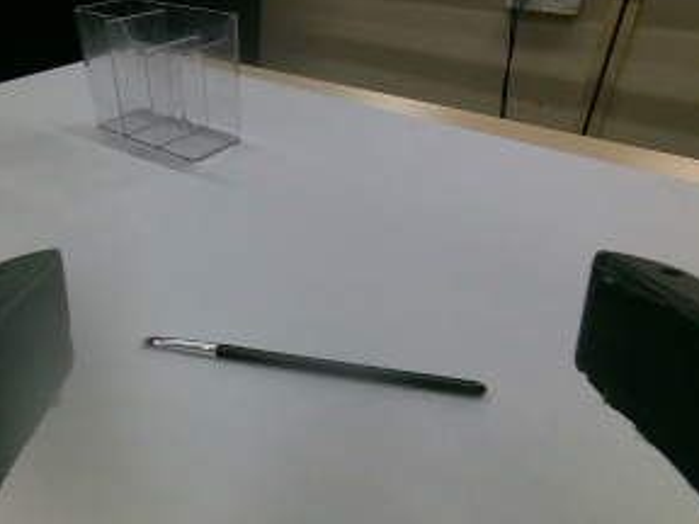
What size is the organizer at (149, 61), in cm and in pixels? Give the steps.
Physical span ≈ 12.3 cm
Edges: (157, 3), (157, 146)
Span in the image = 146 − 3 = 143 px
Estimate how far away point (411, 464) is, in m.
0.194
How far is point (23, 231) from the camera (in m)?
0.330
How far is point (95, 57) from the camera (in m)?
0.423
